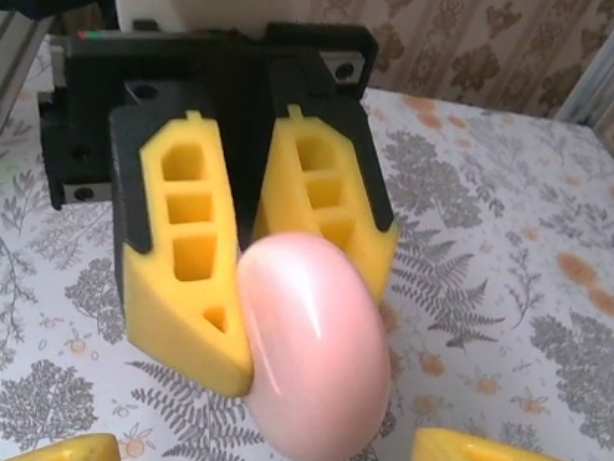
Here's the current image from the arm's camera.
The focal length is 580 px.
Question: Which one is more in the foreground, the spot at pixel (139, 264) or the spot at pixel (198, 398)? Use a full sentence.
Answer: Measured from the camera, the closer of the spot at pixel (139, 264) and the spot at pixel (198, 398) is the spot at pixel (139, 264).

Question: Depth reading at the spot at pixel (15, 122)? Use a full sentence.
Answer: The spot at pixel (15, 122) appears at a camera distance of 0.508 m.

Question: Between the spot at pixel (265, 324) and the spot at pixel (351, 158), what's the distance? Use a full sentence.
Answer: Measured in 3D, the distance from the spot at pixel (265, 324) to the spot at pixel (351, 158) is 0.053 m.

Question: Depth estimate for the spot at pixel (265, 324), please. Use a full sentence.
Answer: The distance between the lens and the spot at pixel (265, 324) is 0.117 m.

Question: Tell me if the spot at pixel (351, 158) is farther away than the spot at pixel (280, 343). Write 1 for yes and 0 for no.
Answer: 1

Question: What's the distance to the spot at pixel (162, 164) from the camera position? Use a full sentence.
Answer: In camera coordinates, the spot at pixel (162, 164) has a depth of 0.132 m.

